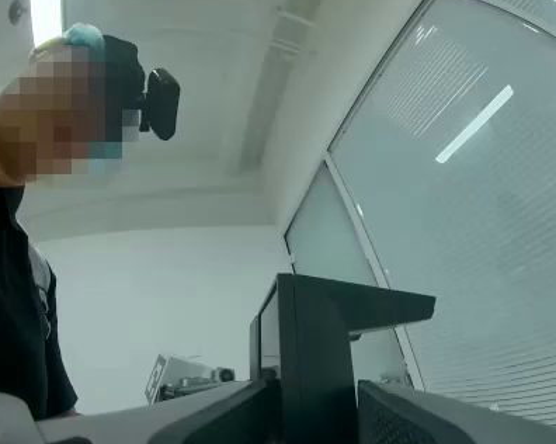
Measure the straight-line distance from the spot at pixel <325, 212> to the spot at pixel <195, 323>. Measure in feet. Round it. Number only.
4
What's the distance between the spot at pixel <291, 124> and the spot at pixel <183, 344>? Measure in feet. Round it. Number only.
7
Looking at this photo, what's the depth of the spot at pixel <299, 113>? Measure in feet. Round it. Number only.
6
